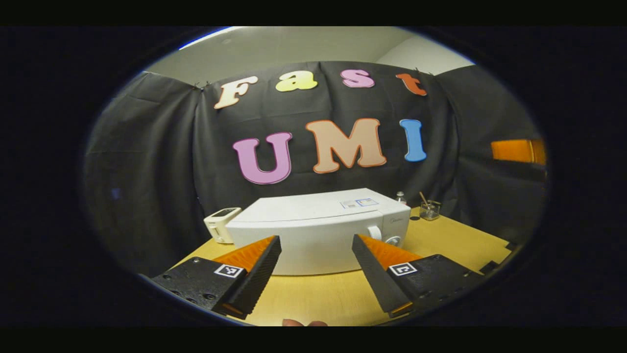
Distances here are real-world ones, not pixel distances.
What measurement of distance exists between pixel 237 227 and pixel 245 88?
818mm

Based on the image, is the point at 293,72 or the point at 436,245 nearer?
the point at 436,245

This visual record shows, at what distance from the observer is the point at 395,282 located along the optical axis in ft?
0.203

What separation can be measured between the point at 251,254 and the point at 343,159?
65.6 centimetres

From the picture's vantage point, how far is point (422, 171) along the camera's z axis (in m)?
0.749

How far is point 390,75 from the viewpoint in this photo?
2.311ft

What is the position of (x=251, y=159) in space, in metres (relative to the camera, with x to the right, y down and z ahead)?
(-0.297, -0.112, 0.712)

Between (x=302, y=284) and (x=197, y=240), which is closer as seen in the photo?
(x=302, y=284)

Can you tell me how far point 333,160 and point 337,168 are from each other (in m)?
0.047

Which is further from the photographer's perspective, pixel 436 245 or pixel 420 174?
pixel 420 174

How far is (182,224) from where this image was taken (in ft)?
1.981

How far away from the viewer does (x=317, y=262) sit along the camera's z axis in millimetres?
327

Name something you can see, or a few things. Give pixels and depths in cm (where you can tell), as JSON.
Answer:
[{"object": "wooden table", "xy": [441, 245]}, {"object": "glass jar", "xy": [429, 210]}, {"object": "white microwave oven", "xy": [313, 225], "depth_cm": 30.2}]

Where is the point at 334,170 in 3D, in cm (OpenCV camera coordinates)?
(9.9, -4.5, 71.8)

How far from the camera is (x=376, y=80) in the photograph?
0.700 m

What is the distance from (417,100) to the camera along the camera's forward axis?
2.389 ft

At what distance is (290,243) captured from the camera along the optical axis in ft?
1.020

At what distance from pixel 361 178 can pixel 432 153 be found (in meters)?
0.511
